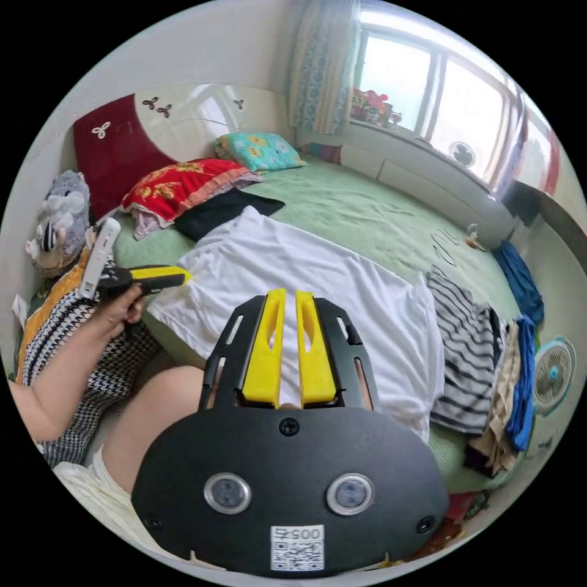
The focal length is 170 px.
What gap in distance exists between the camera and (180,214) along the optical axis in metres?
0.42

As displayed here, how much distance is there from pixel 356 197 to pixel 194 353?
0.78 metres

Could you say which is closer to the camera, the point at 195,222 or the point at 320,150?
the point at 195,222

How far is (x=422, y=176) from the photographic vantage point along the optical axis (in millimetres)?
804

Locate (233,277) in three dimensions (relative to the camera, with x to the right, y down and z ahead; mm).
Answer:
(-121, -37, 322)

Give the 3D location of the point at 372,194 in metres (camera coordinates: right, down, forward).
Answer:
(0.396, -0.524, 0.734)

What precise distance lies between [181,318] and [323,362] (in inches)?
11.67

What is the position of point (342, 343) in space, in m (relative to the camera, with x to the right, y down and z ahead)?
(0.022, 0.022, 0.077)

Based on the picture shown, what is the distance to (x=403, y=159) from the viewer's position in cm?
80.7

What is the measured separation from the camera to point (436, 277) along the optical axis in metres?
0.33

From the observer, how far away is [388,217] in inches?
23.06

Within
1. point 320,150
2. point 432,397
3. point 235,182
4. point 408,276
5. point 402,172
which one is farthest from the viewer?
point 320,150

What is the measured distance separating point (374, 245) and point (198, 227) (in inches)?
18.62

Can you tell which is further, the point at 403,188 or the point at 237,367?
the point at 403,188

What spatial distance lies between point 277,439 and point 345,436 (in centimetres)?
2.1

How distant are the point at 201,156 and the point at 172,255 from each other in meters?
0.65

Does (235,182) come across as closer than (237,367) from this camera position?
No

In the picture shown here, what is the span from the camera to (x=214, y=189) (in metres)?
0.51

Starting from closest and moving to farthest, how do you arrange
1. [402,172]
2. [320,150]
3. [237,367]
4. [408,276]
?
[237,367], [408,276], [402,172], [320,150]

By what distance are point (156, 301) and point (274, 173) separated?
0.79m

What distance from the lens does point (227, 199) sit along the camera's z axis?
471 millimetres

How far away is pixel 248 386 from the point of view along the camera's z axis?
61 millimetres

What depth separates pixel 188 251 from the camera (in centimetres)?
35.5
